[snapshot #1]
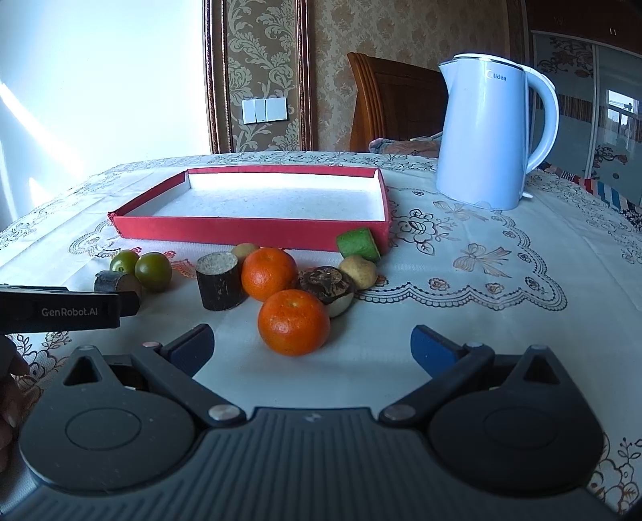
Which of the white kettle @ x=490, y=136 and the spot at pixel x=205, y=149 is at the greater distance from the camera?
The spot at pixel x=205, y=149.

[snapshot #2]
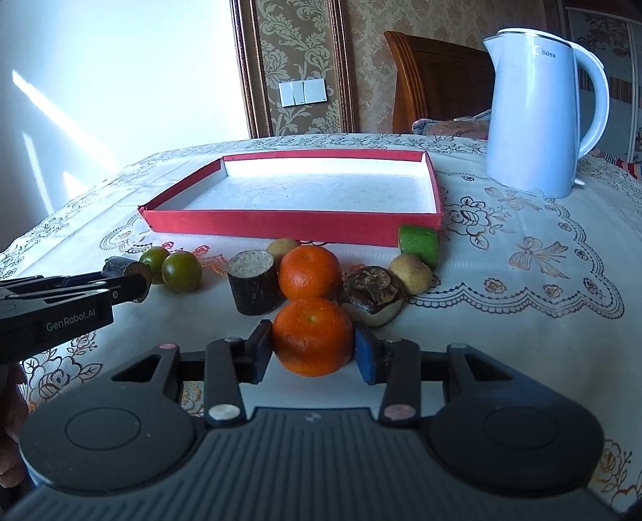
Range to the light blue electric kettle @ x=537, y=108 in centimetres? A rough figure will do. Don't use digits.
Twenty-seven centimetres.

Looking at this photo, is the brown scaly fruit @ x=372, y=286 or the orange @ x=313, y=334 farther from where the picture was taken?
The brown scaly fruit.

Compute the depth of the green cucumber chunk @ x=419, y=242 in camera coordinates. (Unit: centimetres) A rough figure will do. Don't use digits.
Twenty-one centimetres.

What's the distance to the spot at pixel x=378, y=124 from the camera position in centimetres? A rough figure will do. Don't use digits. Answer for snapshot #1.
One hundred twenty centimetres.

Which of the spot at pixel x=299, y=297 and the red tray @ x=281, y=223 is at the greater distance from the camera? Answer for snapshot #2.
The red tray @ x=281, y=223.

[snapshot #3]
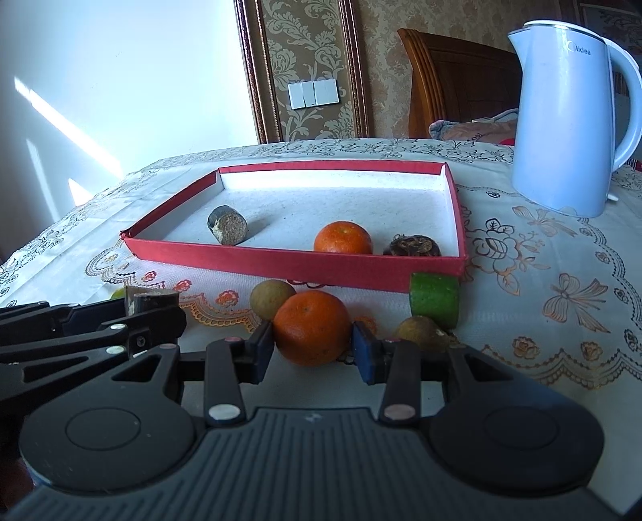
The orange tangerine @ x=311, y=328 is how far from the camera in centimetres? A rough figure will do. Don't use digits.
Thirteen centimetres.

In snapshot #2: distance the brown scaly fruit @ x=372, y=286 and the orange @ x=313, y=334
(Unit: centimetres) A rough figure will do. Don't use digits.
Seven centimetres.

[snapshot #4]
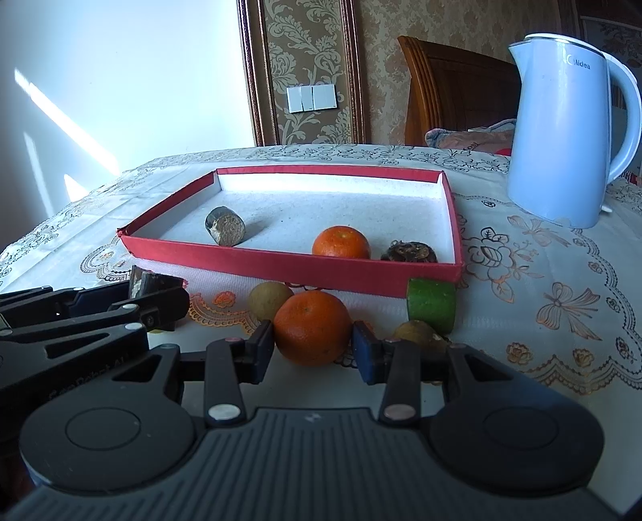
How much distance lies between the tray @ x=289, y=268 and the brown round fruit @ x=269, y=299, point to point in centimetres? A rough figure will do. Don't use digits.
Four centimetres.

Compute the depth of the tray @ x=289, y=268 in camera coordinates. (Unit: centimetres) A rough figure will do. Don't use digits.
Twenty-two centimetres.

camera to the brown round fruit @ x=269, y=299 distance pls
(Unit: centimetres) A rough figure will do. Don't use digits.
Nineteen centimetres.

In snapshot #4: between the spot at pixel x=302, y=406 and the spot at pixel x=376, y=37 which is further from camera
The spot at pixel x=376, y=37.

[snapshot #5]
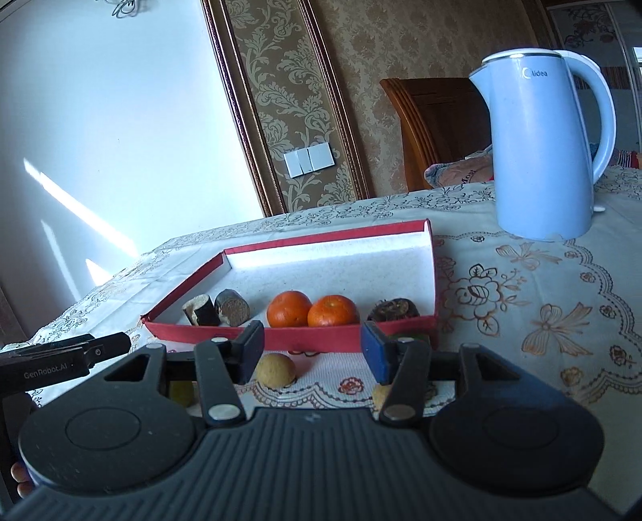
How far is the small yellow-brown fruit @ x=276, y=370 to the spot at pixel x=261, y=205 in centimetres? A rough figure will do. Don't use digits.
Eighty-six centimetres.

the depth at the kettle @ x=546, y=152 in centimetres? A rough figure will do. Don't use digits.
Twenty-five centimetres.

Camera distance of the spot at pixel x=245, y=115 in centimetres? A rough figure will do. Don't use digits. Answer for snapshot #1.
Ninety-eight centimetres.

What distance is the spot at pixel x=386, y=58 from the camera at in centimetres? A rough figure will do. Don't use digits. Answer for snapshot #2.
One hundred seven centimetres.

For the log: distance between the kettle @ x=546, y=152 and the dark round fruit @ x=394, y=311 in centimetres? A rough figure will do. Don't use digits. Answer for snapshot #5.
Twenty-six centimetres.

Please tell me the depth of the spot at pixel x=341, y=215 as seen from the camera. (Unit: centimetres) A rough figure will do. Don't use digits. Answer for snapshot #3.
Thirty centimetres.

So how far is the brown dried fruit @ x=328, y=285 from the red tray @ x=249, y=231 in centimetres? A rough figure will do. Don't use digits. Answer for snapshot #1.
Eleven centimetres.

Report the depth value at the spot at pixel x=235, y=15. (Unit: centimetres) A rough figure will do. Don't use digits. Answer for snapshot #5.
Eighty centimetres.

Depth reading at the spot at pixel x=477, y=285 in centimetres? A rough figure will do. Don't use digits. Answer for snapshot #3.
Nineteen centimetres.

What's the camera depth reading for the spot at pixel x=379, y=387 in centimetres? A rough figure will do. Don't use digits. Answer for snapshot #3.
Fourteen centimetres.

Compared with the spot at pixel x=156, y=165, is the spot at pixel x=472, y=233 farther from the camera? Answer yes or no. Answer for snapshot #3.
No.

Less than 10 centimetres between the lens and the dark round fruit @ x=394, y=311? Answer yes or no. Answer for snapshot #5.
No.

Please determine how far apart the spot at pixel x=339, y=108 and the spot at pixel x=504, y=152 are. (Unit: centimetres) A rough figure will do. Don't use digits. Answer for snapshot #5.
Eighty-six centimetres.

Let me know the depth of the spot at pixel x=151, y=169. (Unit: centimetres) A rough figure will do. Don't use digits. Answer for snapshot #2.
Sixty-four centimetres.

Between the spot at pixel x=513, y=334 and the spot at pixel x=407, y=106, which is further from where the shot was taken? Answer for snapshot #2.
The spot at pixel x=407, y=106.

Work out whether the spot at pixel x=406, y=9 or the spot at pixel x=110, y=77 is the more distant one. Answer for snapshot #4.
The spot at pixel x=406, y=9.

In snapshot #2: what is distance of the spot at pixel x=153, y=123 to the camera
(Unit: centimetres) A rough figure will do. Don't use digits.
Eighty-six centimetres.

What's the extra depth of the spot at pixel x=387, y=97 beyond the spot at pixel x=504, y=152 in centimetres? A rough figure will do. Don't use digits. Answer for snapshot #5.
Eighty-four centimetres.

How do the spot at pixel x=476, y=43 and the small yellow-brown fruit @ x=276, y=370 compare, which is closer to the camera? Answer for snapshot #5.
The small yellow-brown fruit @ x=276, y=370.

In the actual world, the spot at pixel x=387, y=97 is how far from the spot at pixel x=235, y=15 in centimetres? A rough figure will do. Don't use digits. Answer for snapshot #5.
Seventy-two centimetres.

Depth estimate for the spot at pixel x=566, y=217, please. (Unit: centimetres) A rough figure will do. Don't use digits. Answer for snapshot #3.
Twenty-five centimetres.

